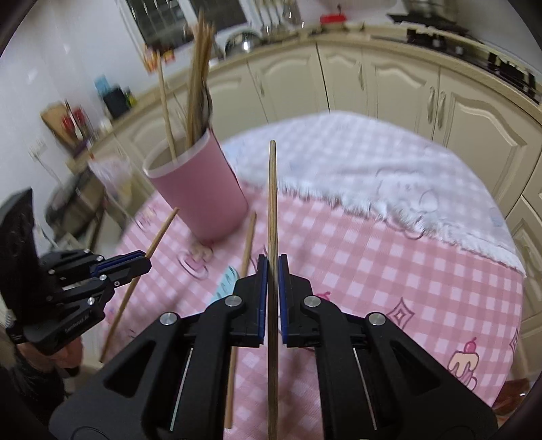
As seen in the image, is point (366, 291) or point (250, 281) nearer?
point (250, 281)

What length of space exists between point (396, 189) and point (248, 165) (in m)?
0.209

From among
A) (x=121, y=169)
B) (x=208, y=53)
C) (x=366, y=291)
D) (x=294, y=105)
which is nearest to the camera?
(x=366, y=291)

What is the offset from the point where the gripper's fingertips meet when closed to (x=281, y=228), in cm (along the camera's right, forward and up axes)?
(0.8, 9.5, 1.5)

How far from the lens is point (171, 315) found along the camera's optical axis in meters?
0.066

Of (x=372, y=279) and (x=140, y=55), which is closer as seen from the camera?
(x=372, y=279)

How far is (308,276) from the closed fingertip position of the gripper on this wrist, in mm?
66

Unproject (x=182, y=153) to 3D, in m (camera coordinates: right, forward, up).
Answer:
(-0.106, 0.224, 0.065)

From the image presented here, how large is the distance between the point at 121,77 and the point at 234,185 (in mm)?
1687

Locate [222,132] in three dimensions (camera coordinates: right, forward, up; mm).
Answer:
(-299, 1158, 447)

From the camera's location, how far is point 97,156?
2.980 feet

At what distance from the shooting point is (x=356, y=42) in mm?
642

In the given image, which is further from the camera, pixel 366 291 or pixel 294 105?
pixel 294 105

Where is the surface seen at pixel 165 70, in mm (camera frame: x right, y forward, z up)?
(-828, 1194, 1063)

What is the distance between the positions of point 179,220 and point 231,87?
982 mm

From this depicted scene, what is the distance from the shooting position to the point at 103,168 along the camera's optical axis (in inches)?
35.57

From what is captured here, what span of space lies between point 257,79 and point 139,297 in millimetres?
1146

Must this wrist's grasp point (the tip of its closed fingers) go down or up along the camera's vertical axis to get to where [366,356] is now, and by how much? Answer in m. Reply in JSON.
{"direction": "down", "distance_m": 0.017}

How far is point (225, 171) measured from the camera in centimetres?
21.2

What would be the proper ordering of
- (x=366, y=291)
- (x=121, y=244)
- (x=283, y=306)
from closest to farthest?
1. (x=283, y=306)
2. (x=366, y=291)
3. (x=121, y=244)

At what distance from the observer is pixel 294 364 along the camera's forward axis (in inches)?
5.23

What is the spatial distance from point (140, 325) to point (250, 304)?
0.690 feet

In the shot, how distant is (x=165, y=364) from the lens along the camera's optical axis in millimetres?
44

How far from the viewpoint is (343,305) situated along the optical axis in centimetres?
15.5

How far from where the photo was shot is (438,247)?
15.3 cm

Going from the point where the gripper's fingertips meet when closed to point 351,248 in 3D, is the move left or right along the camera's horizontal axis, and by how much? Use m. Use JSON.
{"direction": "right", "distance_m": 0.073}

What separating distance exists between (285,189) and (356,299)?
15.4cm
